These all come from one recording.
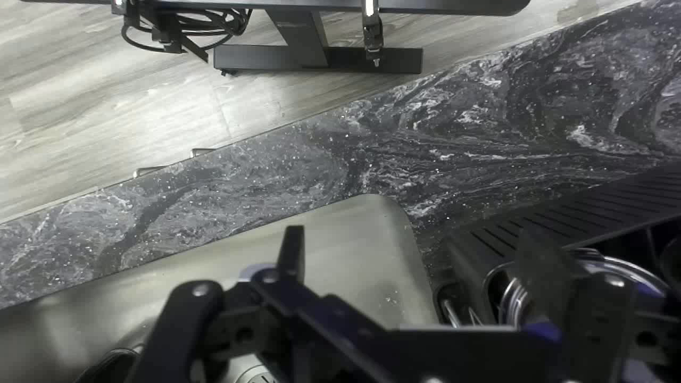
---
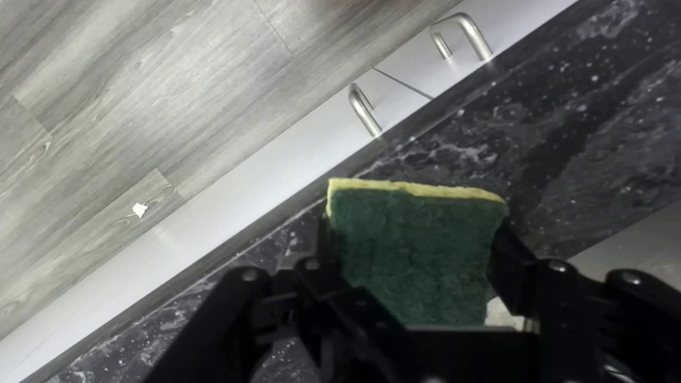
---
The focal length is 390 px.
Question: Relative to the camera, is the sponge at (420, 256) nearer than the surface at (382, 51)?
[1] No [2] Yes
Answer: 2

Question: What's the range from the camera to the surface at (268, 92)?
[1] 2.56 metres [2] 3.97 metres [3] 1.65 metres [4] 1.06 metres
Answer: 4

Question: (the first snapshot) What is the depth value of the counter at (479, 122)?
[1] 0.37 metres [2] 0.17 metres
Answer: 1

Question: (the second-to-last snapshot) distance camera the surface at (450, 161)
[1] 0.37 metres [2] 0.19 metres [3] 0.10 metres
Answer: 1

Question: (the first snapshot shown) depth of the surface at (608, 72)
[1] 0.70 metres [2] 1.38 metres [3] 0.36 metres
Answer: 3

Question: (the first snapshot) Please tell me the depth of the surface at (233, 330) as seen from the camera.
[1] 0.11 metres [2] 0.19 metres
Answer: 1

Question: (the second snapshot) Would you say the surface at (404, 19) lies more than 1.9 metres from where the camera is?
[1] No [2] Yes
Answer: 1

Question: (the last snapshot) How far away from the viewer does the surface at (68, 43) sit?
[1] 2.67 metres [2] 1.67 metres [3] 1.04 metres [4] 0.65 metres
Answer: 3

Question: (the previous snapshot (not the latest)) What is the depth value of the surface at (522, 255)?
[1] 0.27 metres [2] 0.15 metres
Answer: 2

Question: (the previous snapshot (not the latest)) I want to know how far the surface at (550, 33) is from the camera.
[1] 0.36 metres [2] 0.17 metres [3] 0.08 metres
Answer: 1

